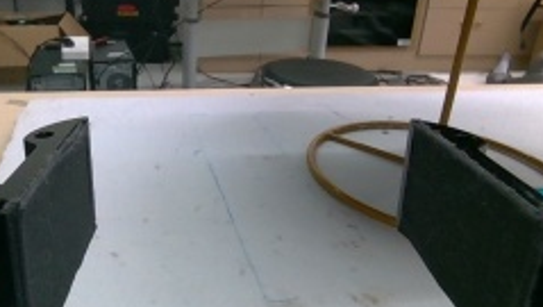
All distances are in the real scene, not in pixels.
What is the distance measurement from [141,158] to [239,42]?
1779 mm

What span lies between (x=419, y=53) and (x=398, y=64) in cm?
12.8

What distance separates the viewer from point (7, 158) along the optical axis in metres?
0.303

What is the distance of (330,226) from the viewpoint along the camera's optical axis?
0.268m

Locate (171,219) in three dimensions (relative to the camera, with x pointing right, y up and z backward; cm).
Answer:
(-5.3, -3.5, -25.9)

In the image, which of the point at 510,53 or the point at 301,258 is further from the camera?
the point at 510,53

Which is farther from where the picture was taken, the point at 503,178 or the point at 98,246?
the point at 98,246

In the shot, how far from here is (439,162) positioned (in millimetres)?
99

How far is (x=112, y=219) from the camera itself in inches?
10.01

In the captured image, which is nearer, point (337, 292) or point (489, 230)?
point (489, 230)

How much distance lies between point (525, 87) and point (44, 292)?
1.819ft

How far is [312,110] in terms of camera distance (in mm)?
430

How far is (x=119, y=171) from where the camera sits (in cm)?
30.1

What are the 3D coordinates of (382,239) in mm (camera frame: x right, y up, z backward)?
(55, -43, -261)

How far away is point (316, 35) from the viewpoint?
2103 millimetres

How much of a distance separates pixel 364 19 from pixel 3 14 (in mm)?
2034

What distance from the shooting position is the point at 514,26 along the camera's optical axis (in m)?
3.028

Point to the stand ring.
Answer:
(401, 164)
